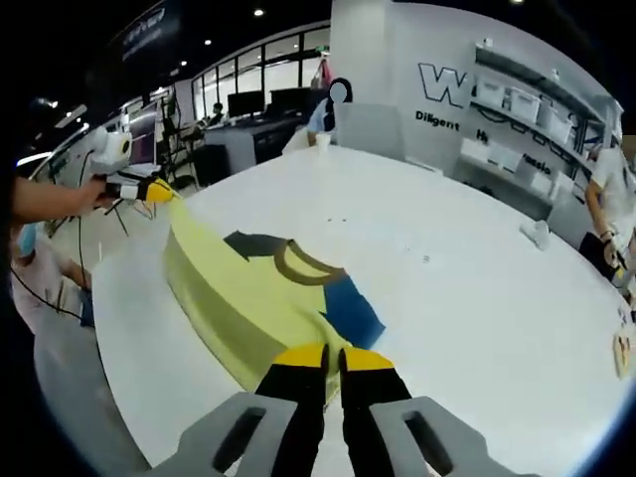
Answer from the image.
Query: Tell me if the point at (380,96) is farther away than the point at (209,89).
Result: no
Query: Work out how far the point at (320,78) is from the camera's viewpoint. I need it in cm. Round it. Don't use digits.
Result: one hundred eighty-six centimetres
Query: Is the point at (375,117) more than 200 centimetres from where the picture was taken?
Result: no
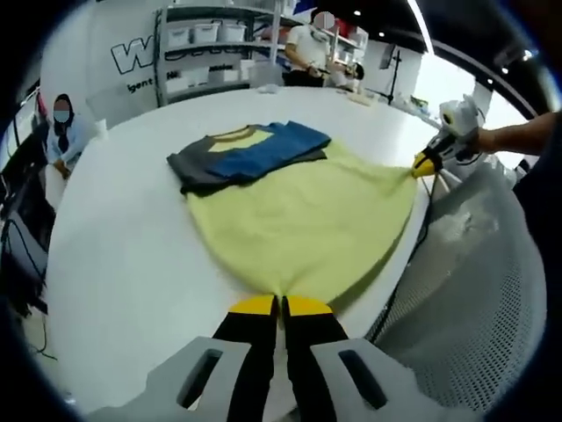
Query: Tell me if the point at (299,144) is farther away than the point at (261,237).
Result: yes
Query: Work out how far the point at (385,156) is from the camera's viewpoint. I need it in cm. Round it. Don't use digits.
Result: forty-four centimetres
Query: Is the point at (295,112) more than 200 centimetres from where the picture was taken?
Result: no
